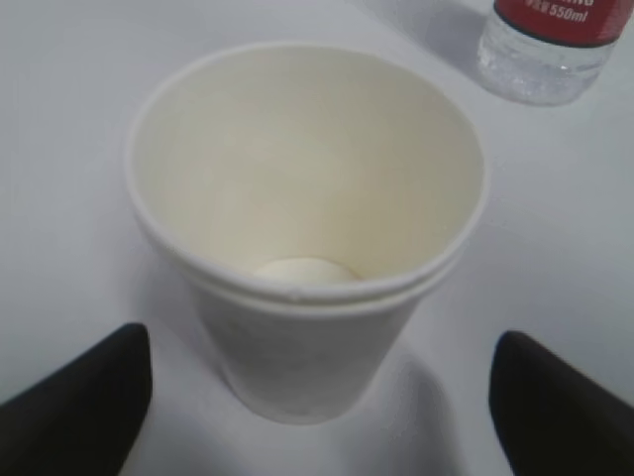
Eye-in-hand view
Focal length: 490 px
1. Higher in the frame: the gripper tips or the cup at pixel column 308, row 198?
the cup at pixel column 308, row 198
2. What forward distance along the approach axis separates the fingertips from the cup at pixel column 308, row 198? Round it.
4 centimetres
